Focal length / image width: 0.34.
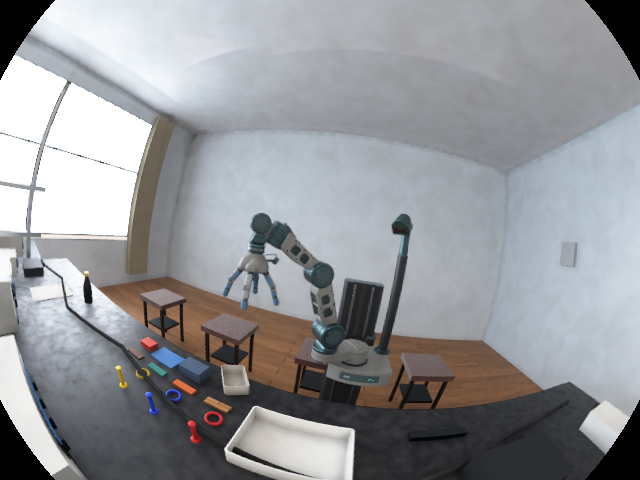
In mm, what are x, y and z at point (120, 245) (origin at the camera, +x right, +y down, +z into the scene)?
(-3540, 98, 2662)

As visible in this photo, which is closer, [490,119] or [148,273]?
[490,119]

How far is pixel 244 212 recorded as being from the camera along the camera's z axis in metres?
3.708

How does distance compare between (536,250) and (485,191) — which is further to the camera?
(485,191)

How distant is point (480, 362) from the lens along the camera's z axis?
2.203 meters

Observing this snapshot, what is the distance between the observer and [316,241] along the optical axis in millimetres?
3505

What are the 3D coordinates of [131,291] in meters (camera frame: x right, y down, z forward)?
(-3.218, 0.879, 2.610)

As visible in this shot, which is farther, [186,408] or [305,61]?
[305,61]

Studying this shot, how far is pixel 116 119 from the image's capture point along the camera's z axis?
1.980 meters

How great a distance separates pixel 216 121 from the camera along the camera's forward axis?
336.6cm

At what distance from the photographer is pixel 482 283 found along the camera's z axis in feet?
10.008

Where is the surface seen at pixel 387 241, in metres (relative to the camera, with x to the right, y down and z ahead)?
(1.080, 0.024, 3.335)

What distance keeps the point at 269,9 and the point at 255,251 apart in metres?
2.066

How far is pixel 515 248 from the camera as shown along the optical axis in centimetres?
263.2

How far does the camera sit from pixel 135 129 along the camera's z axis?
244.9 centimetres

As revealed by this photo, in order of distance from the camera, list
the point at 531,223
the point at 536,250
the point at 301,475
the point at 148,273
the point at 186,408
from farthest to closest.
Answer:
the point at 148,273, the point at 531,223, the point at 536,250, the point at 186,408, the point at 301,475

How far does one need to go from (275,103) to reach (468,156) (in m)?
3.375

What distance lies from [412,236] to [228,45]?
12.024ft

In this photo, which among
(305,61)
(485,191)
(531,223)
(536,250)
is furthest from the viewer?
(485,191)

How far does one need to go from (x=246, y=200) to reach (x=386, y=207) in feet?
8.005

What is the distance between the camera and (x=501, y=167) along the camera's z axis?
2.875m

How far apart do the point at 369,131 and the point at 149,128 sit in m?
4.045

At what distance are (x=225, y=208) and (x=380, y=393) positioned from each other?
3.801 m
